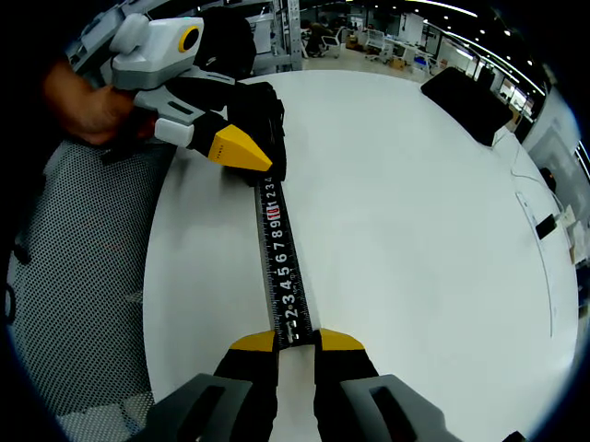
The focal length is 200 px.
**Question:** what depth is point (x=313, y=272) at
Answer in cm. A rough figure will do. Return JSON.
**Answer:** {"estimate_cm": 15}

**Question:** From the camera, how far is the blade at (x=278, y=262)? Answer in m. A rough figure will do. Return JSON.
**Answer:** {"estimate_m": 0.13}

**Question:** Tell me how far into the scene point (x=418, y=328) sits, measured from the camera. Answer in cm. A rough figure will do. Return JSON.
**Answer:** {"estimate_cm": 12}

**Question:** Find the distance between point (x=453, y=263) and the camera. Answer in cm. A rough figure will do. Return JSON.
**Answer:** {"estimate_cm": 14}

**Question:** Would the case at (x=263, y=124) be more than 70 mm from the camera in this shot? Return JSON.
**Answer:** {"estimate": true}

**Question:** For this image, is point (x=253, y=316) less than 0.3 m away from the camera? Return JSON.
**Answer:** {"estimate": true}

